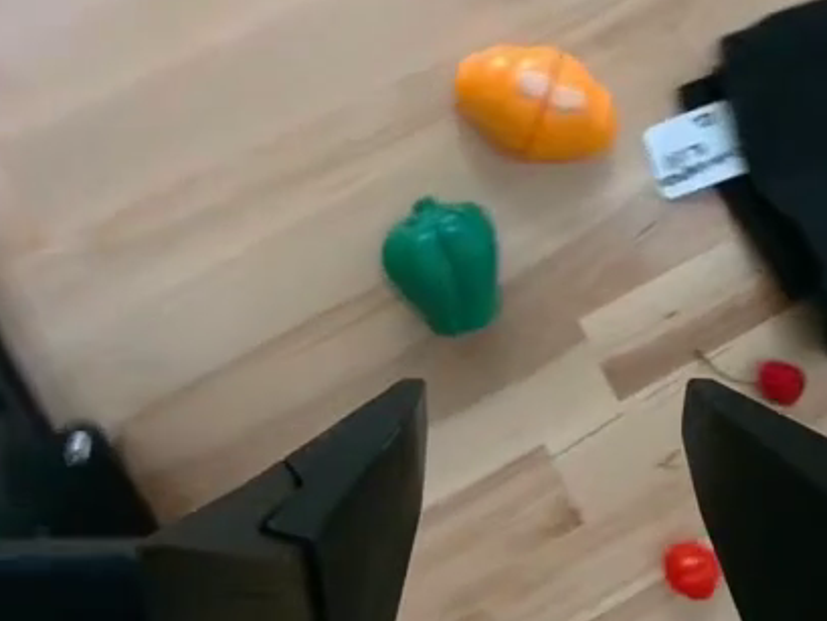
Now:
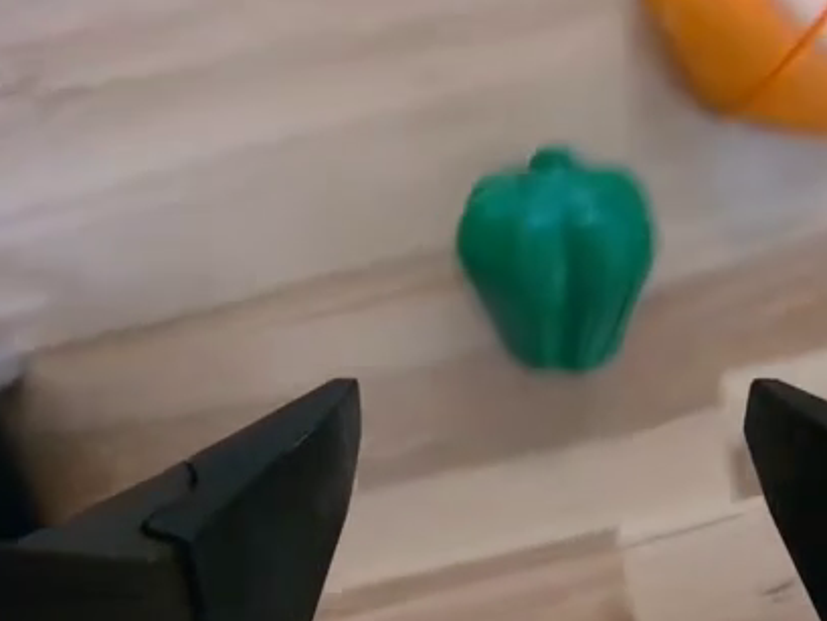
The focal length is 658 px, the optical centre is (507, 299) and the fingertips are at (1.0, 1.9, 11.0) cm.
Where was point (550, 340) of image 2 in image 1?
[453, 314]
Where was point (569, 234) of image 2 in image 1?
[443, 242]
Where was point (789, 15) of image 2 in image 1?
[530, 97]
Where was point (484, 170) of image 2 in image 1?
[390, 226]
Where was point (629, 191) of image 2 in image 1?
[476, 213]
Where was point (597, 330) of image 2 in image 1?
[479, 298]
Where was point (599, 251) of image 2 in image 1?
[463, 247]
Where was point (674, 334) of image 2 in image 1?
[540, 301]
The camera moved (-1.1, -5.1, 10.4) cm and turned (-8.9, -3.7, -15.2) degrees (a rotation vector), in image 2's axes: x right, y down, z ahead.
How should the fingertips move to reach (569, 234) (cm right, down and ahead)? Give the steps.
Same point in image 1: (443, 242)
Lens distortion: small
With the camera's turn undone = (443, 242) rotated by (8.9, 3.7, 15.2) degrees = (515, 129)
Parallax in y = 129 - 234 = -105 px
Pixels from centre = 129 - 299 = -170 px
Depth = (focal length × move down - pixels from centre × move ahead) / parallax = (658 × (-5.1) - (-170) × 10.4) / (-105) = (-3355.8 - (-1768)) / (-105) = -1587.8 / (-105) = 15.1 cm
Right of the camera = (x - centre x) × depth / focal length = (569 - 507) × 15.1 / 658 = 1.4 cm
Down from the camera = (y - centre y) × depth / focal length = (234 - 299) × 15.1 / 658 = -1.5 cm
From the fingertips = (right, down, depth) - fingertips = (1.4, -1.5, 15.1) - (1.0, 1.9, 11.0) = (0.4, -3.4, 4.1) cm
Between the fingers? no
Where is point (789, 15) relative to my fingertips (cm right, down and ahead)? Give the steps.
Same point in image 1: (530, 97)
Lens distortion: small
With the camera's turn undone = (530, 97) rotated by (8.9, 3.7, 15.2) degrees = (645, -2)
Parallax in x = 645 - 789 = -144 px
Pixels from centre = 645 - 507 = 138 px
Depth = (focal length × move right - pixels from centre × move ahead) / parallax = (658 × (-1.1) - 138 × 10.4) / (-144) = (-723.8 - 1435.2) / (-144) = -2159 / (-144) = 15.0 cm
Right of the camera = (x - centre x) × depth / focal length = (789 - 507) × 15.0 / 658 = 6.4 cm
Down from the camera = (y - centre y) × depth / focal length = (15 - 299) × 15.0 / 658 = -6.5 cm
From the fingertips = (right, down, depth) - fingertips = (6.4, -6.5, 15.0) - (1.0, 1.9, 11.0) = (5.4, -8.4, 4.0) cm
Between the fingers? no
